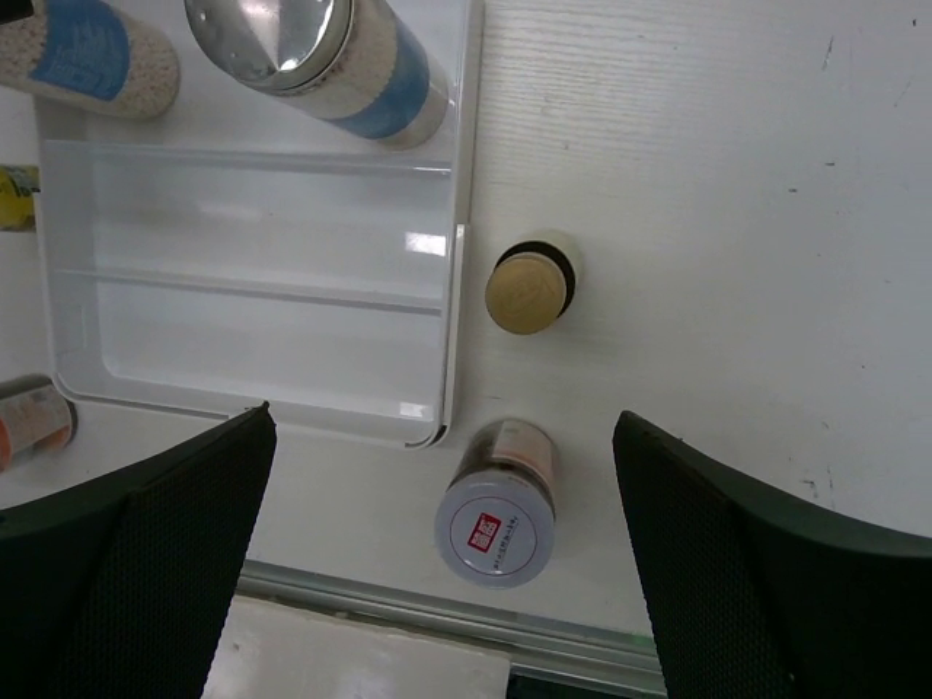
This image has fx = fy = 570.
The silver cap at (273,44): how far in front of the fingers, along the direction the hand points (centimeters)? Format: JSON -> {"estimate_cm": 12}
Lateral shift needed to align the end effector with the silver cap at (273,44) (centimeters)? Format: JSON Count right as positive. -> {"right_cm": -6}
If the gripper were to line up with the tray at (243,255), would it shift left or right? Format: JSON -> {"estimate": "left"}
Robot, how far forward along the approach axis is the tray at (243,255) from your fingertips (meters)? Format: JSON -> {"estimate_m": 0.21}
